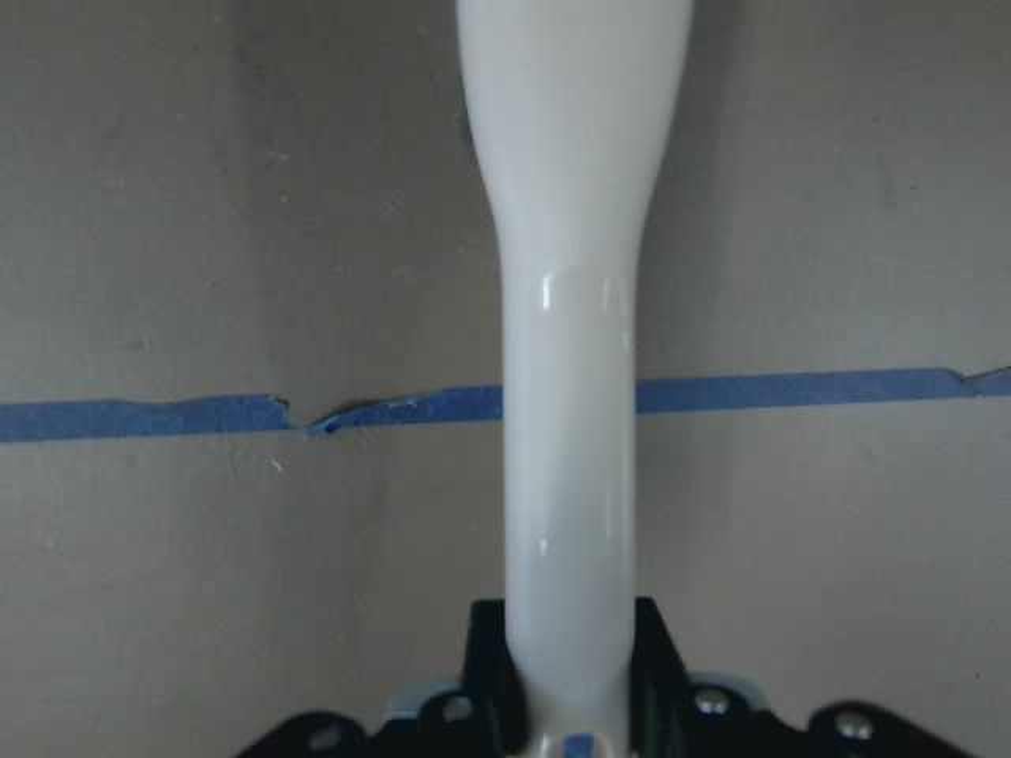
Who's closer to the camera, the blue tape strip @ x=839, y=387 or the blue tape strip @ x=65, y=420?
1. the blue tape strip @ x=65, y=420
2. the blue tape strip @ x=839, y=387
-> 1.
